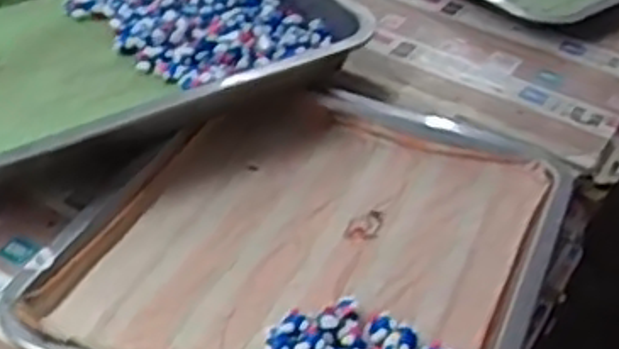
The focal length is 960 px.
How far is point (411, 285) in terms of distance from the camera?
22.45 inches

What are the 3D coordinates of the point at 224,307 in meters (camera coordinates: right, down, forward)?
(-0.048, 0.076, 0.547)

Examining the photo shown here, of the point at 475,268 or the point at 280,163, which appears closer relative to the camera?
the point at 475,268

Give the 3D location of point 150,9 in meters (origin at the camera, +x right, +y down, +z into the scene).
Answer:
(-0.118, -0.123, 0.704)

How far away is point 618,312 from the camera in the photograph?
125.4 cm

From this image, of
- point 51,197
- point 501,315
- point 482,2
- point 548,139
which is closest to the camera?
point 501,315

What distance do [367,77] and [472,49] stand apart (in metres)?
0.097

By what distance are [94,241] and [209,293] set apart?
7.5 centimetres

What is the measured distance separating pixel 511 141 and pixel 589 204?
0.065m

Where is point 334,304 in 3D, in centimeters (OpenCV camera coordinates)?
(1.4, 7.2, 53.8)

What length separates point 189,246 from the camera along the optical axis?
58.4cm

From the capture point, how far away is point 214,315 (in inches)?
21.32

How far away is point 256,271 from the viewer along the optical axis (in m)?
0.577

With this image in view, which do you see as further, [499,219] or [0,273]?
[499,219]

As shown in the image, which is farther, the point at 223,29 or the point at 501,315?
the point at 223,29

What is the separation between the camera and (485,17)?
76.1 centimetres

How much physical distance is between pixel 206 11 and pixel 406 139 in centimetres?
17.3

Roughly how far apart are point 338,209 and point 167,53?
0.559ft

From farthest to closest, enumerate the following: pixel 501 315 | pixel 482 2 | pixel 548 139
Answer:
pixel 482 2, pixel 548 139, pixel 501 315

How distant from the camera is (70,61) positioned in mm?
693

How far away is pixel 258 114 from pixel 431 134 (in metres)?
0.121

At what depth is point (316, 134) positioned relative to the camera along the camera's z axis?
671 mm

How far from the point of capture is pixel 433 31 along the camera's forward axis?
753 mm
